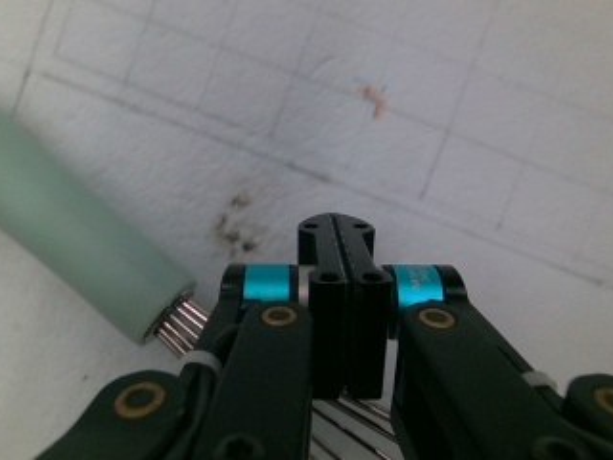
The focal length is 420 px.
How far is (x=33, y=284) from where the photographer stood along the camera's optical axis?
0.122 meters

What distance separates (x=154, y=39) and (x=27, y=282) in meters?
0.082

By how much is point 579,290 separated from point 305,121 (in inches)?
3.60

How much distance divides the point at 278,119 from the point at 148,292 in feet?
0.194

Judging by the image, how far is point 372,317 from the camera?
75 millimetres

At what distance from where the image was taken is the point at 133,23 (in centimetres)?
11.9

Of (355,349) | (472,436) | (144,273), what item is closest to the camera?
(472,436)

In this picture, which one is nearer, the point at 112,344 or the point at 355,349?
the point at 355,349

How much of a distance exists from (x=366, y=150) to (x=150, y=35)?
7.1cm

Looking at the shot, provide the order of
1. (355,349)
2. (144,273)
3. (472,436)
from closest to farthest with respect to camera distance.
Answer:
(472,436)
(355,349)
(144,273)

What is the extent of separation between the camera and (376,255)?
12.1cm

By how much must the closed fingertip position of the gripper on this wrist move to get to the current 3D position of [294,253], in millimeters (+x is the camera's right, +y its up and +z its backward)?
(-9, 1, -7)

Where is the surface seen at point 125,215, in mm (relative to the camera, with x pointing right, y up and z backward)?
(-54, 4, -121)

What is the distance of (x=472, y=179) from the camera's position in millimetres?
119

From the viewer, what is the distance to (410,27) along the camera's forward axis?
0.118 metres

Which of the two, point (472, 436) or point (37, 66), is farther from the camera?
point (37, 66)

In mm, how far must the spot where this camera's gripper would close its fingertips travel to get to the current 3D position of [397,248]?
22

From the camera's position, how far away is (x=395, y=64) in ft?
0.388

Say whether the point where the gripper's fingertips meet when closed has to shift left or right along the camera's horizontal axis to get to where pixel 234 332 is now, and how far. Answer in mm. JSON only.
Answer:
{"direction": "left", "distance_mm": 18}

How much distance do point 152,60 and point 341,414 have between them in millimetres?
112

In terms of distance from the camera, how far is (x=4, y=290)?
12.2 centimetres

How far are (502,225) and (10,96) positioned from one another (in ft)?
0.489

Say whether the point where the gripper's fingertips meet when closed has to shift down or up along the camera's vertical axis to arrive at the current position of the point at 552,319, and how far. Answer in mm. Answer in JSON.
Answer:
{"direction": "down", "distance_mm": 18}

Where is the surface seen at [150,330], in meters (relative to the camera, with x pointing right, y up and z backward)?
(-0.037, -0.024, -0.097)

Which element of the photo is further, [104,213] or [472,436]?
[104,213]

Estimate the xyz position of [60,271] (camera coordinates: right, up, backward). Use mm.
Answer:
(-68, -11, -112)

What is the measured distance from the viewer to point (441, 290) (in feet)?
0.255
